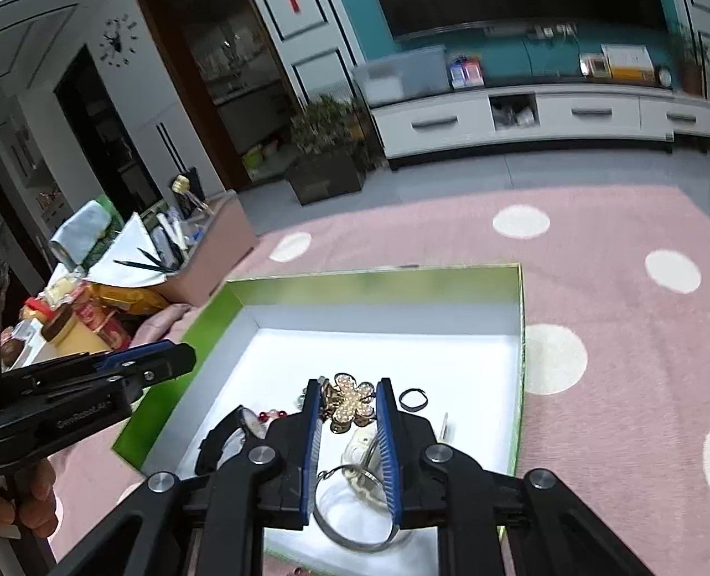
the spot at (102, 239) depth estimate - 54.9 centimetres
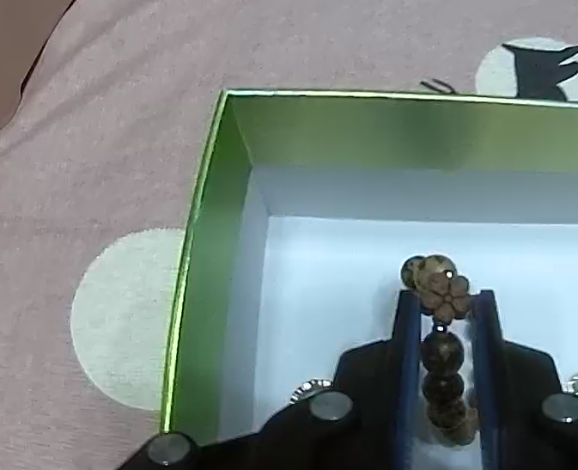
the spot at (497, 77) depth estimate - 21.6 centimetres
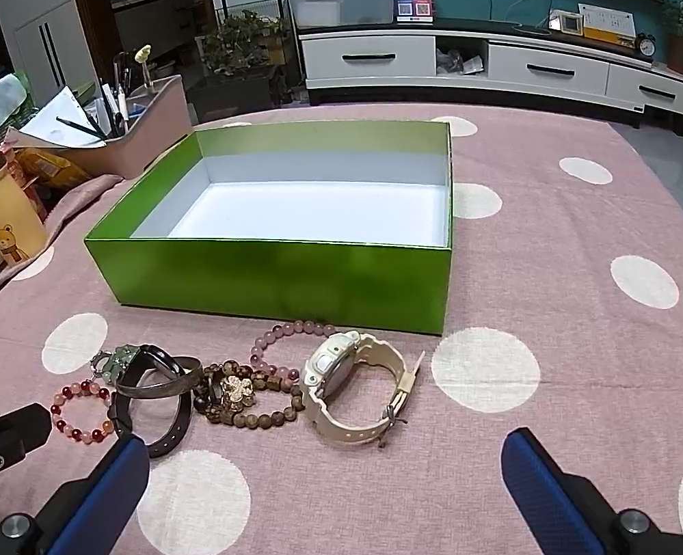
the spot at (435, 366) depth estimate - 26.3 centimetres
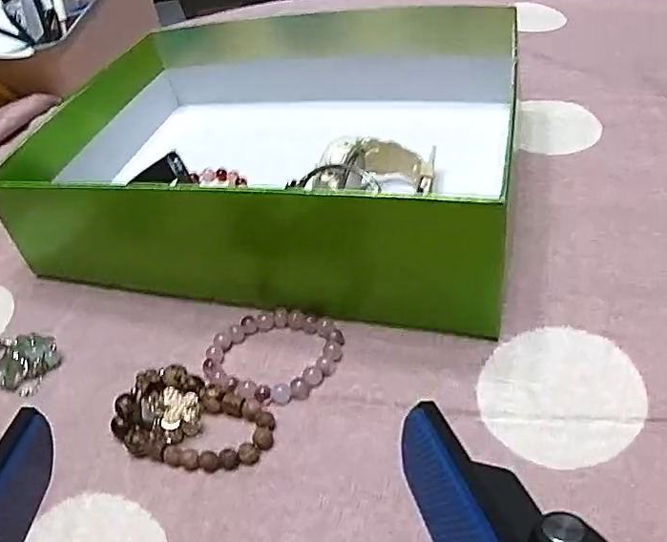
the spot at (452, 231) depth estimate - 21.2 centimetres
